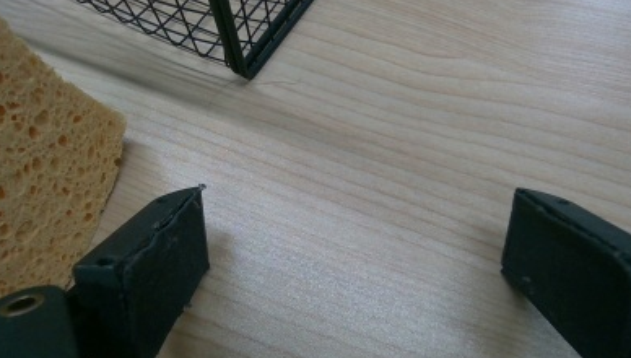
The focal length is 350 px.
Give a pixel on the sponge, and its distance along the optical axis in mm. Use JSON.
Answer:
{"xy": [36, 150], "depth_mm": 85}

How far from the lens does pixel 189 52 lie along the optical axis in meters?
0.142

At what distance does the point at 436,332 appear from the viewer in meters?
0.090

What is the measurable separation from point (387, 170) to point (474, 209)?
0.029 metres

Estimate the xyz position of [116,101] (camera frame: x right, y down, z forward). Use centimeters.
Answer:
(-7.3, -2.8, 13.1)

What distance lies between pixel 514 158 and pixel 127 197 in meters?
0.125

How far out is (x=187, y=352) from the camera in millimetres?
90

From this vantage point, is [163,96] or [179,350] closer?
[179,350]

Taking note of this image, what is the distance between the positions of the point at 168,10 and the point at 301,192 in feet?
0.350

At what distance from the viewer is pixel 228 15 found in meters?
0.108

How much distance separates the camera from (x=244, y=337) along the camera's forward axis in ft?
0.300

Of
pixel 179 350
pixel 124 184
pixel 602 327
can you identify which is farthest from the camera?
pixel 124 184

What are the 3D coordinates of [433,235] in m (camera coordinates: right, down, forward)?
(0.035, 0.016, 0.102)

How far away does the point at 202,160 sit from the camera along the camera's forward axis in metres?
0.118

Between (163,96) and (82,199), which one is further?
(163,96)

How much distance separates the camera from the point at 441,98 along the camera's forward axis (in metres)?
0.127

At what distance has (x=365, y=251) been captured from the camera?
101 mm
